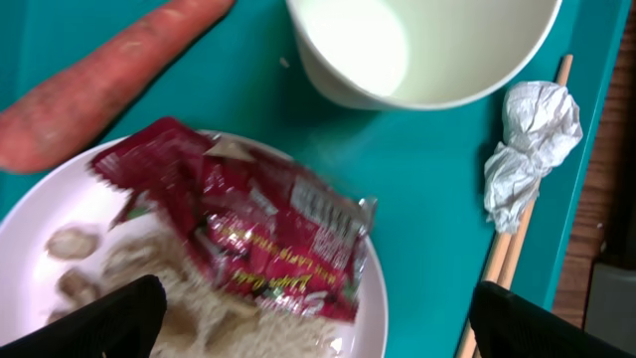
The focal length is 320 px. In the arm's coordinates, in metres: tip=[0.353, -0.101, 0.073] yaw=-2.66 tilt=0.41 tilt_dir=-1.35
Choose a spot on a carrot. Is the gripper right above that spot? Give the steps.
Carrot: pixel (58, 117)
Spot straight below the gripper: (306, 258)
Offset right in the picture ≈ -0.101 m
Offset up in the picture ≈ 0.056 m
Picture right, in the arm's axes = (cos(yaw), sin(yaw)) = (cos(-2.66), sin(-2.66)) = (-0.886, -0.463)
Picture up, in the arm's axes = (-sin(yaw), cos(yaw)) = (0.463, -0.886)
Move = offset right · picture right + offset up · picture up = -0.101 · (-0.886, -0.463) + 0.056 · (0.463, -0.886) = (0.115, -0.003) m
New position = tip + move = (0.353, -0.101) + (0.115, -0.003) = (0.468, -0.104) m
Distance to move = √(0.115² + (-0.003)²) = 0.115 m
Lined up (within 0.02 m)? 0.115 ≥ 0.02, so no
